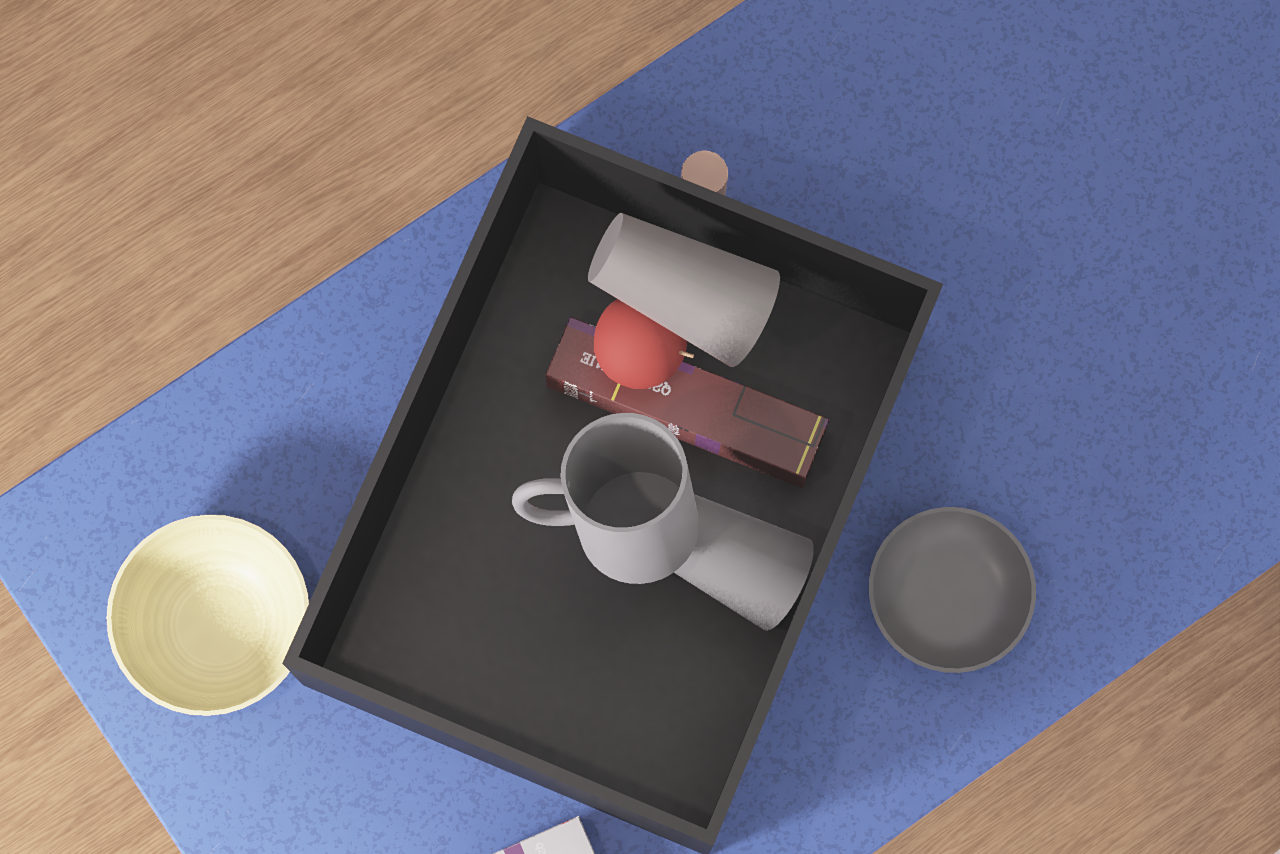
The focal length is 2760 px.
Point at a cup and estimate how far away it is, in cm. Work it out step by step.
Pixel: (686, 286)
Endpoints: (597, 248), (765, 323)
Size in pixels = sqrt((765 - 597)**2 + (323 - 248)**2) = 184 px
Actual size ~ 12.0 cm
Depth = focal length * actual size / size in pixels = 2760 * 12.0 / 184 = 180.0 cm
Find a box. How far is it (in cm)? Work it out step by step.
Pixel: (697, 409)
Endpoints: (556, 350), (816, 453)
Size in pixels = sqrt((816 - 556)**2 + (453 - 350)**2) = 280 px
Actual size ~ 19.2 cm
Depth = focal length * actual size / size in pixels = 2760 * 19.2 / 280 = 189.3 cm
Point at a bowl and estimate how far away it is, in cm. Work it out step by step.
Pixel: (952, 589)
Endpoints: (869, 590), (1035, 590)
Size in pixels = 1035 - 869 = 166 px
Actual size ~ 11.4 cm
Depth = focal length * actual size / size in pixels = 2760 * 11.4 / 166 = 189.5 cm
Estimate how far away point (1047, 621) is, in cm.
190.1
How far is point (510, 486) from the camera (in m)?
1.915
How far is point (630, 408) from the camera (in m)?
1.888
